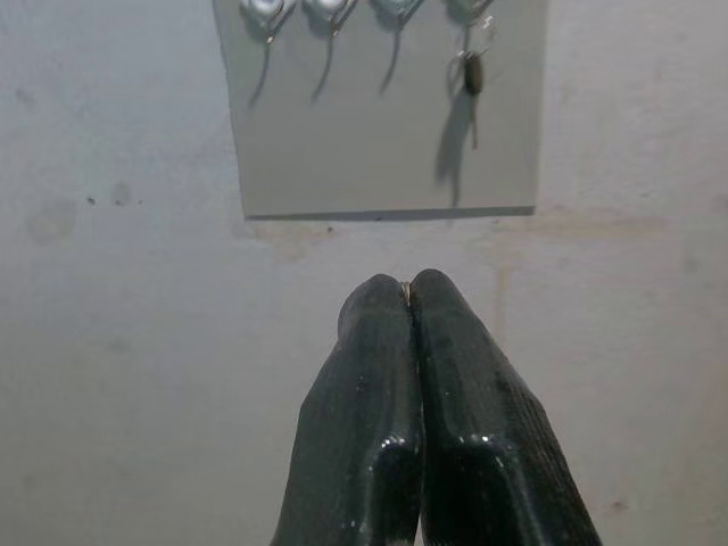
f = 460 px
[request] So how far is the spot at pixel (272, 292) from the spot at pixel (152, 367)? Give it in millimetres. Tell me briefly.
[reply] Approximately 197 mm.
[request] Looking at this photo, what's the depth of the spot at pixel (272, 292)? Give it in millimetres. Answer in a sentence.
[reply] That's 518 mm.
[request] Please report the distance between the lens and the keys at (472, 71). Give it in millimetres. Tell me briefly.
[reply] Around 409 mm.
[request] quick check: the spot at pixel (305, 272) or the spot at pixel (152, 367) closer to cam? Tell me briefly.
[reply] Looks like the spot at pixel (305, 272).
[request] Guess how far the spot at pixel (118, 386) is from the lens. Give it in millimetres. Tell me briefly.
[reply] Roughly 597 mm.
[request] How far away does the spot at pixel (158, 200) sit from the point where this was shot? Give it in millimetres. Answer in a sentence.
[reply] It's roughly 506 mm from the lens.
